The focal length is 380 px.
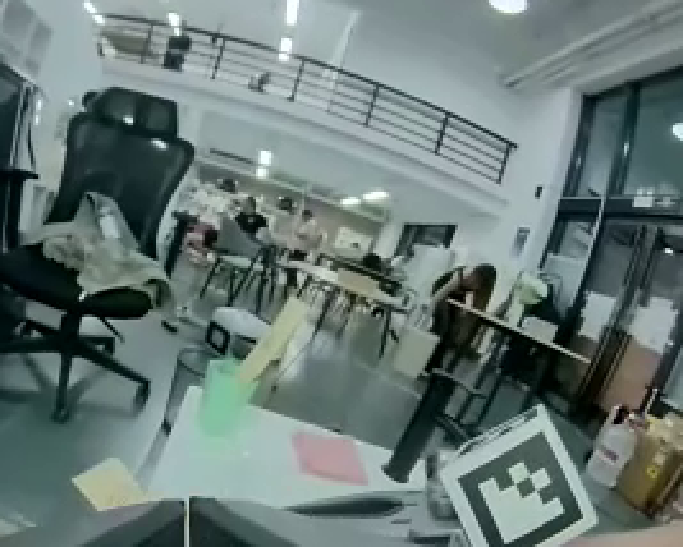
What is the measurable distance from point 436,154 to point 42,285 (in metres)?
6.072

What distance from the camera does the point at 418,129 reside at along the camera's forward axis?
6248 millimetres

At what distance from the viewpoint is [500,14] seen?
553.5cm

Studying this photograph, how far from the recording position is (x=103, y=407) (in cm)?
111.7

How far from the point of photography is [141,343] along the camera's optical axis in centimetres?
177.7

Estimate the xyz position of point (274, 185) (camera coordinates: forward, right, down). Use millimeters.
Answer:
(6050, -992, -1403)

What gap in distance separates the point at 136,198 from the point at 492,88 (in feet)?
21.780

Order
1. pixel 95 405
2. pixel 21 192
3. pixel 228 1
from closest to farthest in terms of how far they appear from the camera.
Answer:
pixel 21 192 < pixel 95 405 < pixel 228 1

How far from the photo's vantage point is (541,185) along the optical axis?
233.50 inches

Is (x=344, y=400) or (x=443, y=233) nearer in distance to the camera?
(x=344, y=400)

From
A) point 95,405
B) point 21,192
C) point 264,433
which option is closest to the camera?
point 264,433

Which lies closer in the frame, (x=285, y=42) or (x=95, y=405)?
(x=95, y=405)

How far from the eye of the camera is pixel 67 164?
3.934ft

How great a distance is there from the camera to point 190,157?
1.453 metres

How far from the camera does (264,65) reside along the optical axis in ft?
18.827

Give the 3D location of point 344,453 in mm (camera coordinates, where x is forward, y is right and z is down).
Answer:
(595, 17, 283)

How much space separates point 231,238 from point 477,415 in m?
2.489

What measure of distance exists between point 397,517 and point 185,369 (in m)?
1.105

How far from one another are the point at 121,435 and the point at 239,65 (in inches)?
237.76

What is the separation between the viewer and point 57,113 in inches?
112.51

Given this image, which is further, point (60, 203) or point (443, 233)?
point (443, 233)

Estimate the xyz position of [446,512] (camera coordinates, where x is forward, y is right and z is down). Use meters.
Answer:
(0.210, 0.068, 0.133)

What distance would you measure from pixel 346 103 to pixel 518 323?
4714mm
